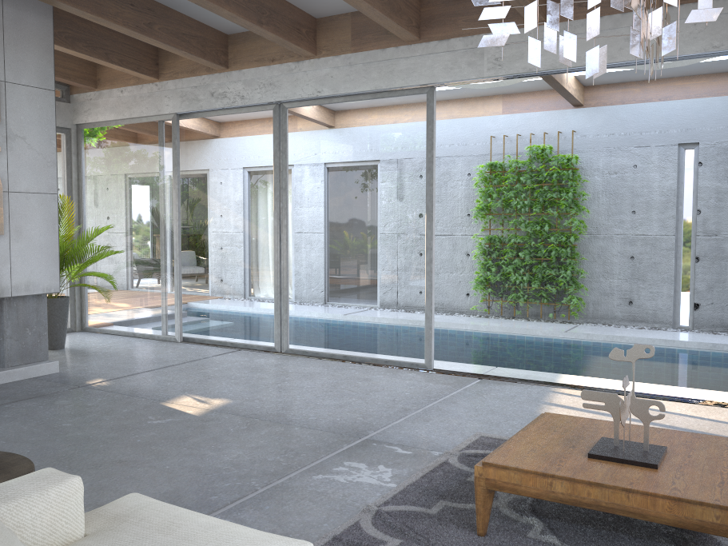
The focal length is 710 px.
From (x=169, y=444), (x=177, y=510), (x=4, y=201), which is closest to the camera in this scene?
(x=177, y=510)

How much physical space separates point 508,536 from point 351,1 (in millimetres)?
4281

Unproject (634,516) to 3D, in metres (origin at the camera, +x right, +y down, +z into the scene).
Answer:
(1.09, 0.98, 2.88)

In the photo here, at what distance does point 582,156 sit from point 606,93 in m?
0.92

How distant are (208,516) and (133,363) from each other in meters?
4.82

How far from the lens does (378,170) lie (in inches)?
280

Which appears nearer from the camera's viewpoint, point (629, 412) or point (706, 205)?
point (629, 412)

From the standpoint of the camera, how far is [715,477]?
3.03 meters

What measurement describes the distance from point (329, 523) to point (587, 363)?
498 centimetres

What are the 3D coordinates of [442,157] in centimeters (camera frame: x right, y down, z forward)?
(124, -182, 1122)

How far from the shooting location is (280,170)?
771 cm

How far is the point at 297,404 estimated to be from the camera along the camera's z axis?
18.3 feet

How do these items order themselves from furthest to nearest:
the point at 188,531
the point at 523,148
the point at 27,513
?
the point at 523,148, the point at 188,531, the point at 27,513

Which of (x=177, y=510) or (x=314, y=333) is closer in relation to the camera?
(x=177, y=510)

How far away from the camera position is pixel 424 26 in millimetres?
6592

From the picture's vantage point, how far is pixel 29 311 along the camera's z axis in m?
6.62

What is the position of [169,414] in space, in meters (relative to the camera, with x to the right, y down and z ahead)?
(-1.46, 1.06, 5.28)

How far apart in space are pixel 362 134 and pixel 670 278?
5.05 meters

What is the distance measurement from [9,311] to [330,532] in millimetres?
4527

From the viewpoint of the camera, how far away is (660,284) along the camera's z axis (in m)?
9.71

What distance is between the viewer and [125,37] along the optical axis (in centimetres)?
791

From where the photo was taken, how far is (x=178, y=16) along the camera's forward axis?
23.4ft

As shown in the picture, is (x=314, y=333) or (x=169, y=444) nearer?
(x=169, y=444)
